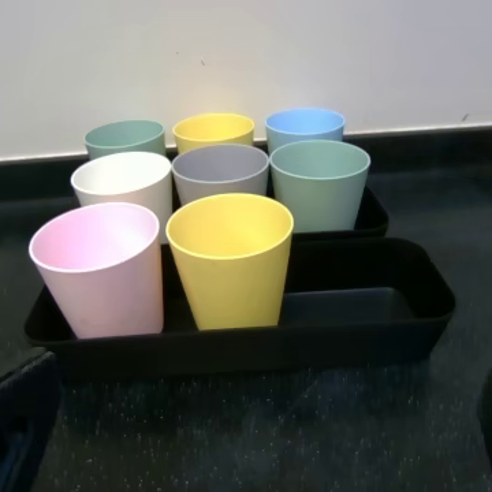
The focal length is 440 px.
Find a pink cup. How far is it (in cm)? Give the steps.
Location: (108, 234)
Opposite edges: (91, 205), (101, 336)
Size in pixels = √((101 − 91)² + (336 − 205)²) = 131 px
Physical size ≈ 8.4 cm
Depth = focal length × physical size ÷ size in pixels = 440 × 8.4 ÷ 131 = 28.2 cm
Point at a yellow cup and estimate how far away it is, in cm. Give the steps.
Location: (230, 230)
Opposite edges: (230, 194), (230, 327)
Size in pixels = 327 − 194 = 133 px
Physical size ≈ 8.6 cm
Depth = focal length × physical size ÷ size in pixels = 440 × 8.6 ÷ 133 = 28.5 cm
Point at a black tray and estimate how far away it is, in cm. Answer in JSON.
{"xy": [369, 302], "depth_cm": 32.2}
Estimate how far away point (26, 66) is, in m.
0.424
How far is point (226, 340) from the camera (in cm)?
25.5
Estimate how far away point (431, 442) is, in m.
0.233
